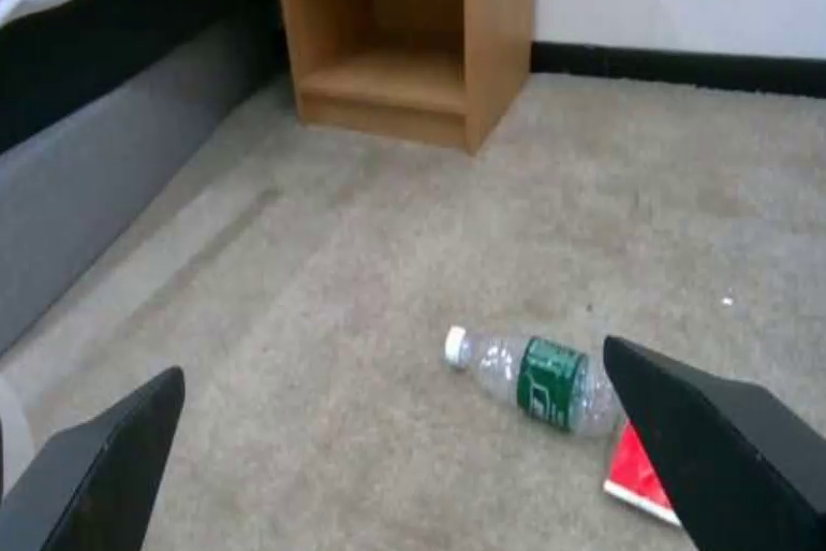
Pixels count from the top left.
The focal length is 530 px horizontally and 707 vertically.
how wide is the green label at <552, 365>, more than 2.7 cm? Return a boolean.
true
